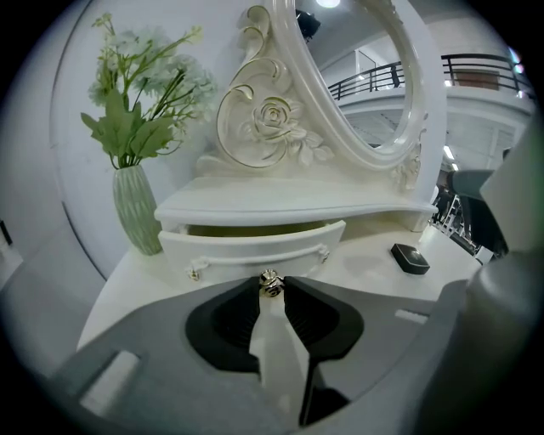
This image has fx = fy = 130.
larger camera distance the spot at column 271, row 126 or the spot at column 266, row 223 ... the spot at column 271, row 126
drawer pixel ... column 255, row 246
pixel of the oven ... oven not found
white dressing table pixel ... column 357, row 267
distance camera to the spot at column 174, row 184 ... 0.190 metres
